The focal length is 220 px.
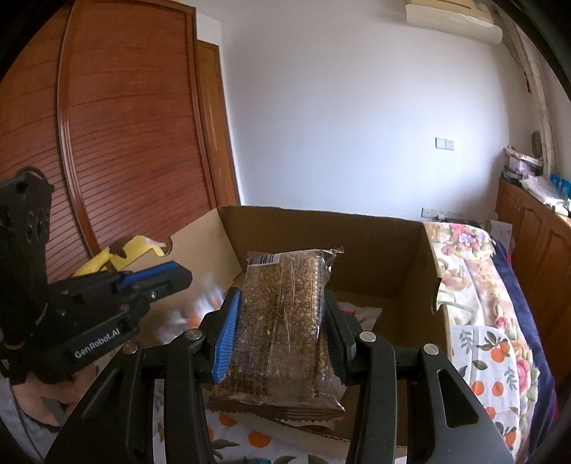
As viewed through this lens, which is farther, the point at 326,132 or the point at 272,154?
the point at 272,154

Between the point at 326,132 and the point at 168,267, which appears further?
the point at 326,132

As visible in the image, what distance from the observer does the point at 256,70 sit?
1580 millimetres

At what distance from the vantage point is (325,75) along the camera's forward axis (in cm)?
140.3

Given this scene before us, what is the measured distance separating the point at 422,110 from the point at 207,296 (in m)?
1.84

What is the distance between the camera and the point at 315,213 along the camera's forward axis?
276 mm

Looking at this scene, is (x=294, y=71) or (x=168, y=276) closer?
(x=168, y=276)

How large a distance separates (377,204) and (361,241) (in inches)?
66.37

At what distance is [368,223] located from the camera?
0.817ft

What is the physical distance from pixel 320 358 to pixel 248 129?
84.32 inches

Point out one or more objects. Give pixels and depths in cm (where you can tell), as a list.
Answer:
- wooden wardrobe [125,142]: 63.9 cm
- clear-wrapped brown grain bar packet [281,321]
- blurred packet [200,310]

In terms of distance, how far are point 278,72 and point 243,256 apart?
1863 mm

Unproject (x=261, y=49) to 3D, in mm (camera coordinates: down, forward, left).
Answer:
(-1698, 1451, 167)

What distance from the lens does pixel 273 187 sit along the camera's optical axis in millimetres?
2102

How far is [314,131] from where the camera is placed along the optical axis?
5.522ft

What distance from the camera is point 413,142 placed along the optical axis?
1.38 metres

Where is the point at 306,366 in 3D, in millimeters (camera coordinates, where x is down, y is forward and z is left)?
(54, 80, -11)

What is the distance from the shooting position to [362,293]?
0.963 feet
